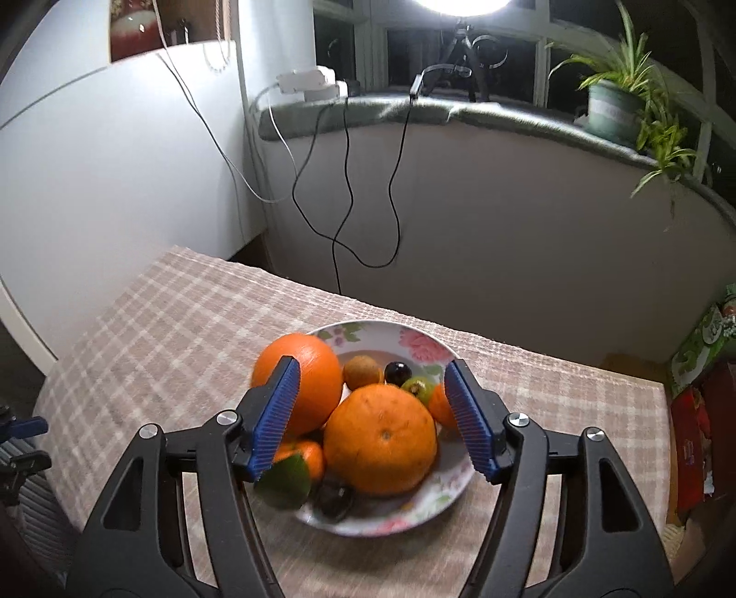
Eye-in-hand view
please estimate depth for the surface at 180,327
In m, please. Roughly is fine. About 0.30 m
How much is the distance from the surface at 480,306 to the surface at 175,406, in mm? About 588 mm
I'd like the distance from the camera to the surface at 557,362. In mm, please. About 242 mm
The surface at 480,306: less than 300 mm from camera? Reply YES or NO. NO
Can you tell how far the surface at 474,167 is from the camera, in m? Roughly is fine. About 0.42 m
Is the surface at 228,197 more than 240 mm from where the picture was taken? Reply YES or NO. YES
